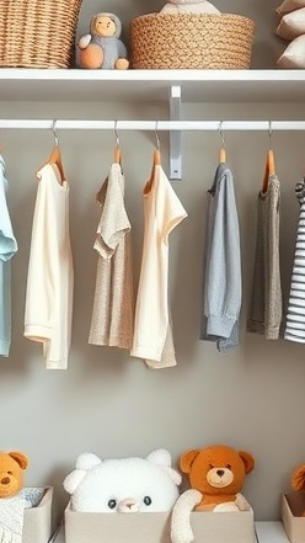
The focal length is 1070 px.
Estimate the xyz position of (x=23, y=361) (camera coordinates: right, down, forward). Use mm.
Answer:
(-349, 244, 2900)

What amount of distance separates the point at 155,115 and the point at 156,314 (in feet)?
2.00

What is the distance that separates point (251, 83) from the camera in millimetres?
2613

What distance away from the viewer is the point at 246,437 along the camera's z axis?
9.48 ft

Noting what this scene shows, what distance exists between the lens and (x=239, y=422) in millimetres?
2891

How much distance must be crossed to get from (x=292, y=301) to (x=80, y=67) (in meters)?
0.79

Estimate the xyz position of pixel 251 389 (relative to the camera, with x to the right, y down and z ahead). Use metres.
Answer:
(0.27, 0.32, 2.89)

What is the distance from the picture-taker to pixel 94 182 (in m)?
2.89

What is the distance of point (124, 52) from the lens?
2704 mm

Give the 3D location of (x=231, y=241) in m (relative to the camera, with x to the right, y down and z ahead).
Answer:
(0.19, -0.07, 2.62)

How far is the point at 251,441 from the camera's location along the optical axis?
2.89 m

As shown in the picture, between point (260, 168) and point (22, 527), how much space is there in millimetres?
1135

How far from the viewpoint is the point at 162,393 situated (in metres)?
2.89

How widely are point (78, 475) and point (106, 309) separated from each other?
0.42 m

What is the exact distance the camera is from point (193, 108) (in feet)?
9.53

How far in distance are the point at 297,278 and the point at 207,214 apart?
1.22 ft

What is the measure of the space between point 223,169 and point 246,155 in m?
0.23

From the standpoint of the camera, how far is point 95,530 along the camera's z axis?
2.55 metres
